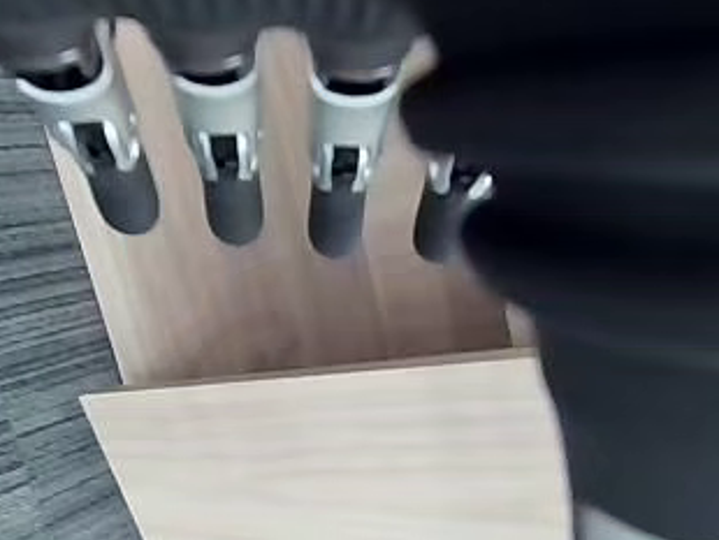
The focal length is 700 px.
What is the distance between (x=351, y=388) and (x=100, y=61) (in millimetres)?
359

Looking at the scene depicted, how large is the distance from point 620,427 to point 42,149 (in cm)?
69.1

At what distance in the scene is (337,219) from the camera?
0.664 feet

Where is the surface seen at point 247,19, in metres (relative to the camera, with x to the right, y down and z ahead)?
(-0.012, -0.026, 0.078)

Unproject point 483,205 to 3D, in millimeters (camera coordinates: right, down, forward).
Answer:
(12, -6, 72)

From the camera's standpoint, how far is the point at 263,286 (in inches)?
29.74

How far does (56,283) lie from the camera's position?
65.0 cm

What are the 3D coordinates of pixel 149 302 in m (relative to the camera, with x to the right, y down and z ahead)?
(-0.203, 0.031, 0.664)

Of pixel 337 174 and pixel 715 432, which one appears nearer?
pixel 715 432

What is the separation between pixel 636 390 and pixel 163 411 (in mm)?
588

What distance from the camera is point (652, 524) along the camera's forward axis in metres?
0.07

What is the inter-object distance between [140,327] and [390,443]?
30.9 cm

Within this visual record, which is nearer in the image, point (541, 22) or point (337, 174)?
point (541, 22)

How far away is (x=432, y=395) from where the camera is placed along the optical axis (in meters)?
0.43

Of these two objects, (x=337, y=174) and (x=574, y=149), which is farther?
(x=337, y=174)

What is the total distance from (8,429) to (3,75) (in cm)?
31.7

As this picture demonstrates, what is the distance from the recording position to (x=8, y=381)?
60.0 cm

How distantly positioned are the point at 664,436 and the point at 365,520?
456 mm

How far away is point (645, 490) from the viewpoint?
0.06m

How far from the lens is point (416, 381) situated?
43.3 centimetres

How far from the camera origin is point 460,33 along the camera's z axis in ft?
0.20
